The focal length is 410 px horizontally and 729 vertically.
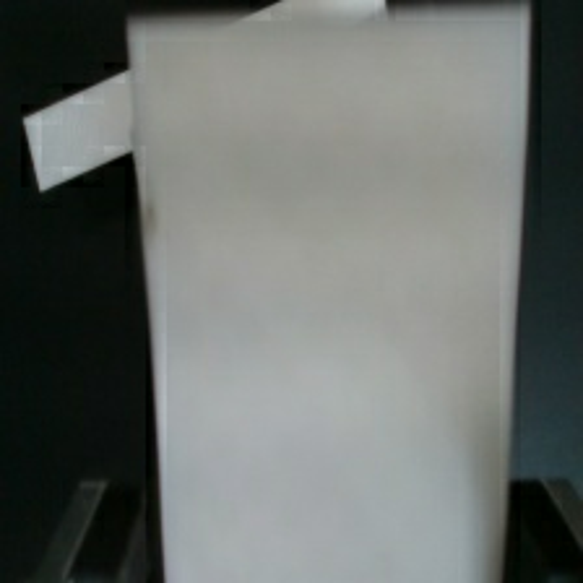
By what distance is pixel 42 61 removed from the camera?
217 millimetres

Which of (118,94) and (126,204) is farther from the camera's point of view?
(126,204)

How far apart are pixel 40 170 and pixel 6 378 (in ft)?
0.306

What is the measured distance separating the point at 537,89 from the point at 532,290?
62mm

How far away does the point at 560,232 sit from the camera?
0.751ft

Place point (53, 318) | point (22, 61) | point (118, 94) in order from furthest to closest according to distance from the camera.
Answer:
1. point (53, 318)
2. point (22, 61)
3. point (118, 94)

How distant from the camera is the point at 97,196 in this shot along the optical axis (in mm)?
227

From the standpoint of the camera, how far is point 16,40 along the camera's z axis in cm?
21.5

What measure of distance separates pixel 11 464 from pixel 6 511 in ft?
0.064

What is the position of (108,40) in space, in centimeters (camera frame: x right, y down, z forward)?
(-9.8, -7.2, 21.5)

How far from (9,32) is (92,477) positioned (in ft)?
0.486

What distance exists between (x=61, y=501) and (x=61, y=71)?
14.5cm

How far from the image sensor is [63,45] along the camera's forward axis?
21.5 cm

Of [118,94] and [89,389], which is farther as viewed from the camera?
[89,389]

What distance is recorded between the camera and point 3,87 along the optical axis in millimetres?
219

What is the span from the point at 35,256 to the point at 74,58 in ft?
0.221

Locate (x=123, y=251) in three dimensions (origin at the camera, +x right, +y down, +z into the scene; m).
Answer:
(-0.097, -0.011, 0.232)

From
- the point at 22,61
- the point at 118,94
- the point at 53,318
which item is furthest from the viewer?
the point at 53,318

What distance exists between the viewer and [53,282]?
23.5 centimetres

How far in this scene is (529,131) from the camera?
0.221 metres

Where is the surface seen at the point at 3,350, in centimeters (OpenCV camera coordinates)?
(-17.1, 2.1, 24.1)

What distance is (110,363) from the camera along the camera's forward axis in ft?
0.794

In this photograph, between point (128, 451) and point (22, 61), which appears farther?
point (128, 451)
